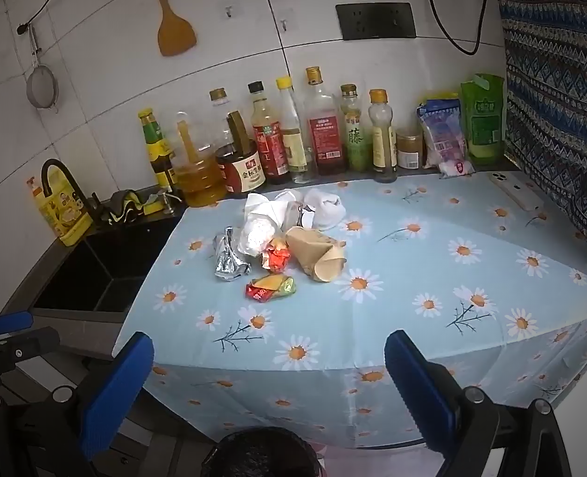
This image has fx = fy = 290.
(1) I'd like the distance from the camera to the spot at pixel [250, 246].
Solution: Looks like 40.8 cm.
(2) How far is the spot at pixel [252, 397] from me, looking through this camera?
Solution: Roughly 38.6 cm.
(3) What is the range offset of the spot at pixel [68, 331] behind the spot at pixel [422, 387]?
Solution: By about 33.7 cm.
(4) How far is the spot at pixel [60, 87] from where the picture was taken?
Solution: The camera is 55.4 cm from the spot at pixel [60, 87].
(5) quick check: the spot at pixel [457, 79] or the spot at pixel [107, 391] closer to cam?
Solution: The spot at pixel [107, 391] is closer.
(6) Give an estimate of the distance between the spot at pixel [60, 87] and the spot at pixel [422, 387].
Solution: Around 101.1 cm, point to point.
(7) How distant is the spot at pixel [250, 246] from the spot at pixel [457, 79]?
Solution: My estimate is 62.3 cm.
